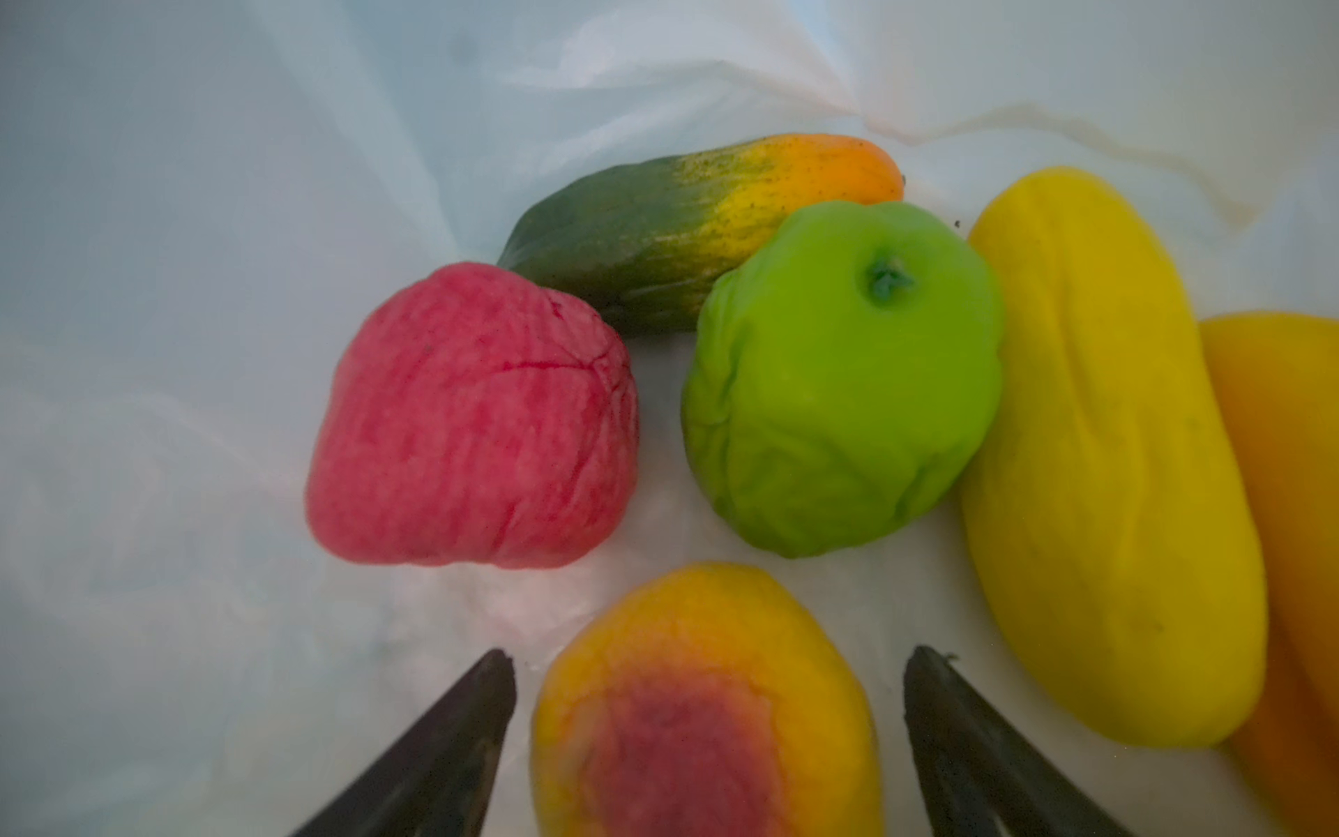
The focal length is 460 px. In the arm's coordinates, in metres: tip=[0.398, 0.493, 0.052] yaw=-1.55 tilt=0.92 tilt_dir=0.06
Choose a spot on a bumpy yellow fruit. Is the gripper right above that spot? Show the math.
Bumpy yellow fruit: at (1113, 545)
Going straight down, the gripper lands at: (710, 665)
Offset right in the picture ≈ 0.079 m
Offset up in the picture ≈ 0.019 m
Picture right, in the arm's axes = (cos(yaw), sin(yaw)) = (cos(-1.55), sin(-1.55)) = (0.021, -1.000)
Picture up, in the arm's axes = (-sin(yaw), cos(yaw)) = (1.000, 0.021)
Move = offset right * picture right + offset up * picture up = 0.079 * (0.021, -1.000) + 0.019 * (1.000, 0.021) = (0.021, -0.079) m
Goal = tip + move = (0.398, 0.493) + (0.021, -0.079) = (0.419, 0.414) m
Distance to move = sqrt(0.021^2 + (-0.079)^2) = 0.082 m
Lined up (within 0.02 m)? 0.082 >= 0.02, so no
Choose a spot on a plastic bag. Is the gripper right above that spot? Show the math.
Plastic bag: at (258, 158)
Going straight down, the gripper lands at: (710, 665)
Offset right in the picture ≈ -0.213 m
Offset up in the picture ≈ 0.202 m
Picture right, in the arm's axes = (cos(yaw), sin(yaw)) = (cos(-1.55), sin(-1.55)) = (0.021, -1.000)
Picture up, in the arm's axes = (-sin(yaw), cos(yaw)) = (1.000, 0.021)
Move = offset right * picture right + offset up * picture up = -0.213 * (0.021, -1.000) + 0.202 * (1.000, 0.021) = (0.198, 0.217) m
Goal = tip + move = (0.398, 0.493) + (0.198, 0.217) = (0.596, 0.710) m
Distance to move = sqrt(0.198^2 + 0.217^2) = 0.294 m
Lined up (within 0.02 m)? 0.294 >= 0.02, so no
